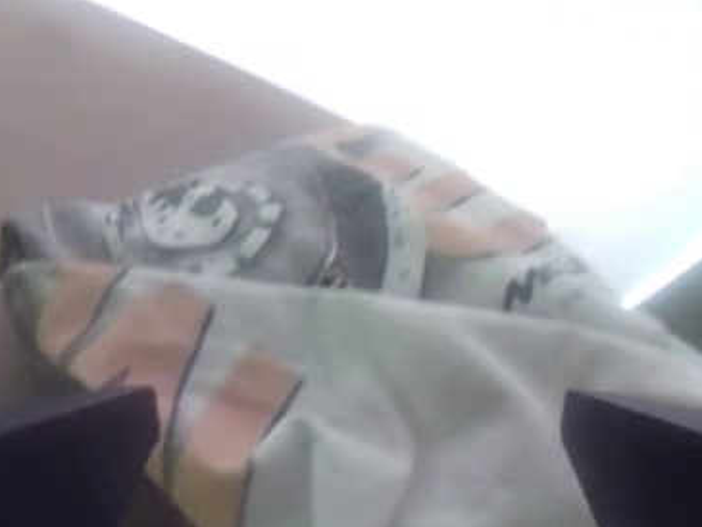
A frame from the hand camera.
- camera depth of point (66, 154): 27.6 centimetres
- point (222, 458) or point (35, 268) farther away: point (35, 268)
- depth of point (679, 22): 48.8 centimetres
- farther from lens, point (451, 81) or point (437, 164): point (451, 81)
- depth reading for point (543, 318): 18.3 centimetres
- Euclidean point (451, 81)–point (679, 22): 21.6 centimetres
